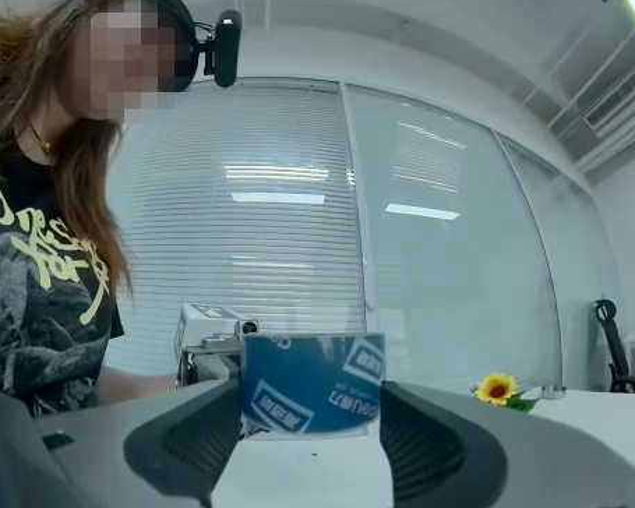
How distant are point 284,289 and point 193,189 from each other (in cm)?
51.2

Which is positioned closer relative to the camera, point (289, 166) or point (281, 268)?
point (281, 268)

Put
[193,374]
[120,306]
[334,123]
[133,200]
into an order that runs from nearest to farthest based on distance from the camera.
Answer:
[193,374] → [120,306] → [133,200] → [334,123]

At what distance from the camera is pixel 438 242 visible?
726 mm

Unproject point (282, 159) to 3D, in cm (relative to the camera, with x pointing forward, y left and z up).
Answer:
(78.9, 13.3, 36.8)

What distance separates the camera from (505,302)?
681mm

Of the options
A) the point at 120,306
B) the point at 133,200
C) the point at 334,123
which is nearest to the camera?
the point at 120,306

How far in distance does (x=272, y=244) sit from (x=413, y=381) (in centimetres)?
60.7

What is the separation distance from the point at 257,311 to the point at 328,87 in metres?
1.21

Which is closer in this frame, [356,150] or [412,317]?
[412,317]

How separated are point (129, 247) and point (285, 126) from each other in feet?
2.61

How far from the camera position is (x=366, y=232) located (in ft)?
2.24

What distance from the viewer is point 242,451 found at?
1.150 feet

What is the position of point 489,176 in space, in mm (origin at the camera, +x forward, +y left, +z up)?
(950, -927, 444)

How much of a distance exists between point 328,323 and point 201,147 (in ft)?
2.83

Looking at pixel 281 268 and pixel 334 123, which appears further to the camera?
pixel 334 123

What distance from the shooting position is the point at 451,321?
620 mm

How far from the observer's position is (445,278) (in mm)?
675

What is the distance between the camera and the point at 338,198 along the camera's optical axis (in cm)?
74.1

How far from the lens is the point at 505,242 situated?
2.607 ft

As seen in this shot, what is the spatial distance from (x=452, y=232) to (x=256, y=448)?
0.96 m

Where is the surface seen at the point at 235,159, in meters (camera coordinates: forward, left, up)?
(0.771, 0.318, 0.375)

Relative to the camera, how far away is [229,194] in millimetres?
708
